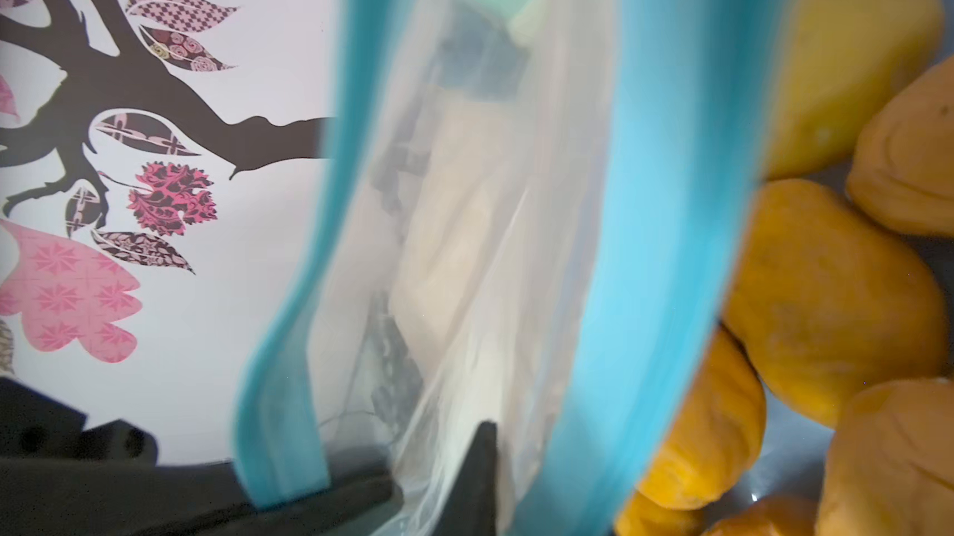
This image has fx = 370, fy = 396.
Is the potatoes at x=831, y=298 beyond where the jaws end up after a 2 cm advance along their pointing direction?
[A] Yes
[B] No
A

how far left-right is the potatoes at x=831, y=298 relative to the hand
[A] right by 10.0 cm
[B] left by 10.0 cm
A

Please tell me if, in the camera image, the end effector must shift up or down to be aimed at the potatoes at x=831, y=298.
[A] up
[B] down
A

